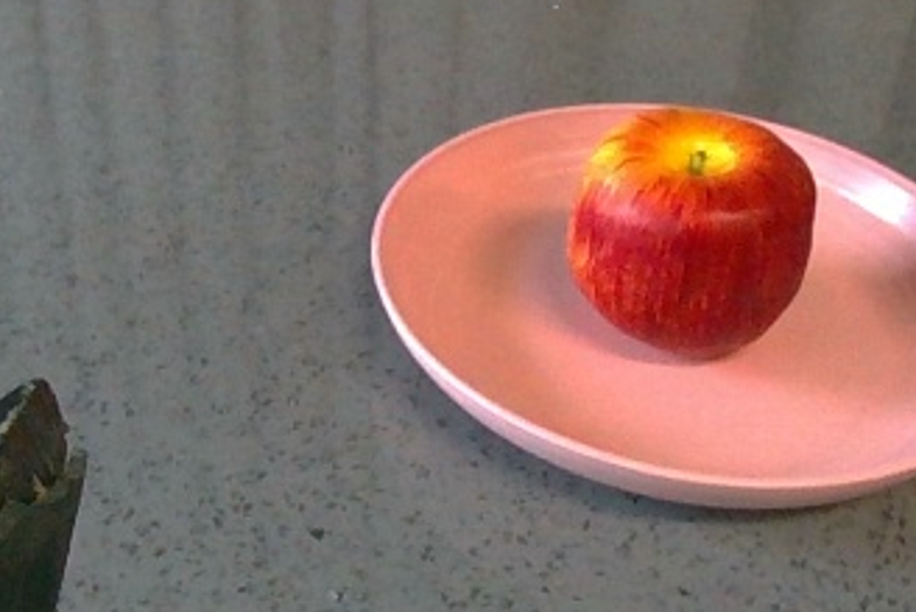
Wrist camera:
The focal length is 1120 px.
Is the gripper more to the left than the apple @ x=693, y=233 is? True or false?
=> true
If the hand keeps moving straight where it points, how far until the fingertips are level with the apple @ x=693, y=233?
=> 17.3 cm
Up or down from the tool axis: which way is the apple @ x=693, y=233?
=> down
